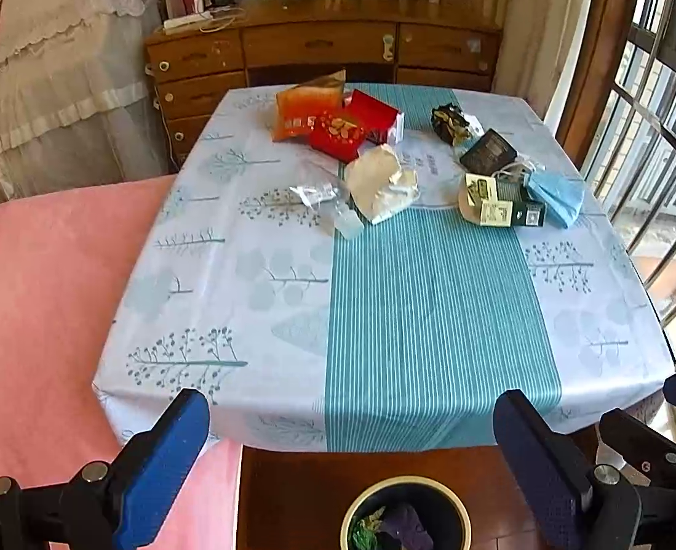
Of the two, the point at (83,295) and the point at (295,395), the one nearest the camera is the point at (295,395).
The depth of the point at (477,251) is four hundred twenty-five millimetres.
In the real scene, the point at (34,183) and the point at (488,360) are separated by one thousand seven hundred twenty-seven millimetres, point to point.
